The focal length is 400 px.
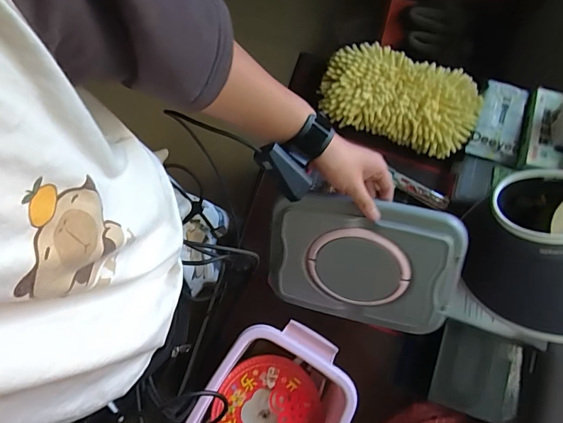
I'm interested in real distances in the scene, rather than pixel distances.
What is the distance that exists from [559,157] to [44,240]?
701 mm

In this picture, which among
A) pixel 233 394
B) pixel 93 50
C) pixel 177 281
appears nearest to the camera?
pixel 93 50

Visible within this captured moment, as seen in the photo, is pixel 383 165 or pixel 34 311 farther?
pixel 383 165

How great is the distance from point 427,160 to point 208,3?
19.39 inches

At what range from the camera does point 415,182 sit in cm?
68.2

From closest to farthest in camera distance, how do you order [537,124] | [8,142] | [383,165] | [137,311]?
[8,142] < [137,311] < [383,165] < [537,124]

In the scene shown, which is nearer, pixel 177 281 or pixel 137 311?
pixel 137 311

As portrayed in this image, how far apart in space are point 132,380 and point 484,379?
47.6cm

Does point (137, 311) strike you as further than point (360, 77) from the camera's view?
No

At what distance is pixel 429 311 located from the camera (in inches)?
20.66

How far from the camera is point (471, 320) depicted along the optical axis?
59.6cm

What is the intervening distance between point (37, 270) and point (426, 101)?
0.606 m

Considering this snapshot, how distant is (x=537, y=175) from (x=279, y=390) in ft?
1.483

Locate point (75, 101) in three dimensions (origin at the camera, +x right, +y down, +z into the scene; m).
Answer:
(-0.121, -0.064, 0.233)

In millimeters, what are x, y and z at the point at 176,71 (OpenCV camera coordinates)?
(-76, -101, 287)

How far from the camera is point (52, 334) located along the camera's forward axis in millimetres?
270

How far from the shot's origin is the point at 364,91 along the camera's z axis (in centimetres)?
65.9

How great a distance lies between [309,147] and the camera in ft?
1.447

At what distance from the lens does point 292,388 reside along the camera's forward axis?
569 millimetres

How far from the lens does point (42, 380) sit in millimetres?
258

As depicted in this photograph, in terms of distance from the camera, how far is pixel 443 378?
1.870 ft

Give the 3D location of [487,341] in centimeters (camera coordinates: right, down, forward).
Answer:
(30.1, 18.9, 58.0)

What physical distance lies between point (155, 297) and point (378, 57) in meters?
0.525
